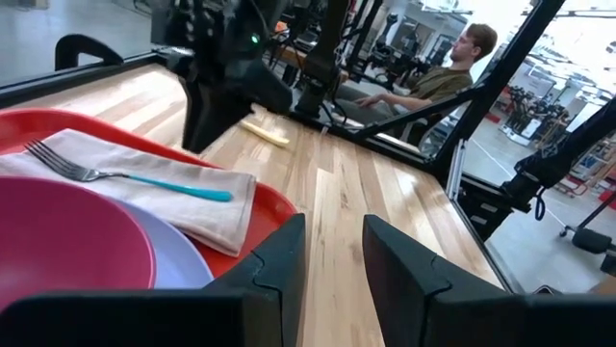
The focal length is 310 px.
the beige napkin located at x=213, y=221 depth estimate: 13 in.
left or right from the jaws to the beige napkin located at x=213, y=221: Left.
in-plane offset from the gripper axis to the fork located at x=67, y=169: Left by 10 in; down by 2 in.
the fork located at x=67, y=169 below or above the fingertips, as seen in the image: Above.
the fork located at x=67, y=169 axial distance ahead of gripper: 8 in.
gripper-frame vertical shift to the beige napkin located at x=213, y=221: Down by 4 in.
